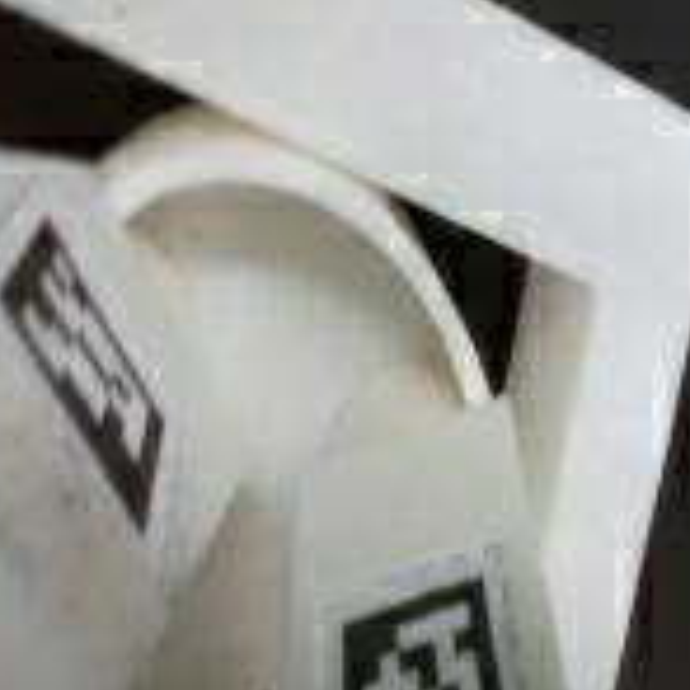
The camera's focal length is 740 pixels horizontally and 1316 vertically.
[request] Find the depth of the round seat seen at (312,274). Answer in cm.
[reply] 14.3 centimeters
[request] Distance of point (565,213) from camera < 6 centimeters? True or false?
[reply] false
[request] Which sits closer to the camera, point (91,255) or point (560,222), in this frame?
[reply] point (91,255)
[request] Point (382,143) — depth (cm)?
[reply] 12.0 centimeters
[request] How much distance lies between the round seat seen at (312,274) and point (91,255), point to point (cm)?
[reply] 4.8 centimeters
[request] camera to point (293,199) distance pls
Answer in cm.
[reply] 13.8 centimeters
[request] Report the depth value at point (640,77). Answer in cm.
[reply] 15.6 centimeters
